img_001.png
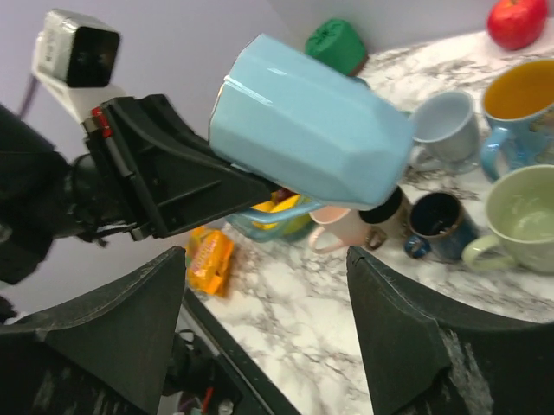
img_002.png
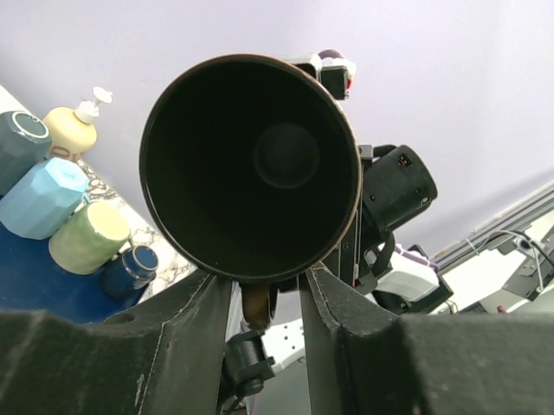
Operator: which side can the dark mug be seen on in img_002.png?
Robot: left
